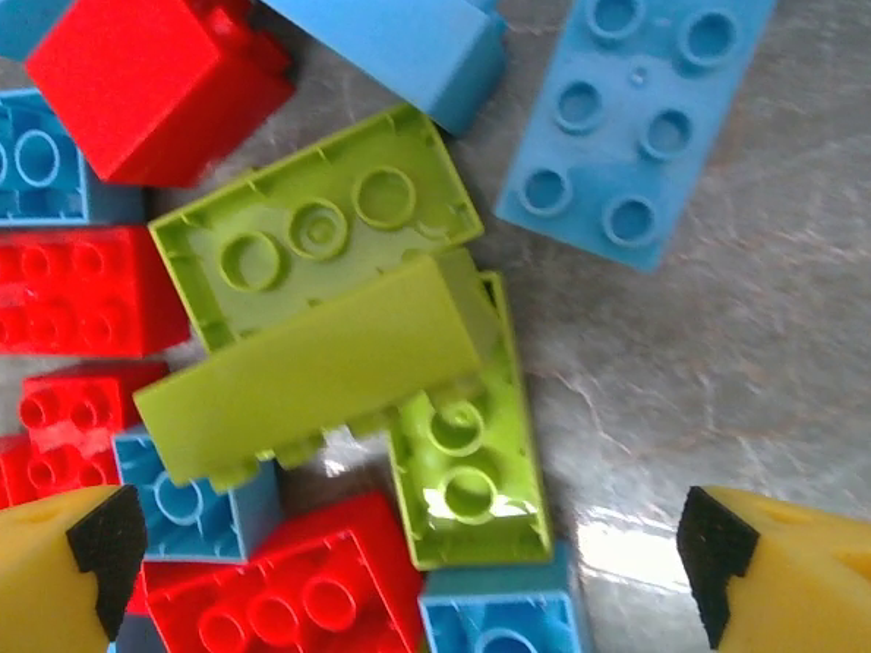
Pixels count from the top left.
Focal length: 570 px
Which is in closer range of the fingertips, the lime-green lego brick seen at 309,227 or the blue brick seen at 663,30?
lime-green lego brick

What left-right shift would put the TCP in line with the red lego brick seen at 154,71 in centimetres? Just the number. Count right as positive.
-5.1

distance from camera to the red lego brick seen at 154,71 in centimetres? Just the number.
11.3

Identify whether the end effector should move up or down in the wrist image to point at the red lego brick seen at 154,71.
up

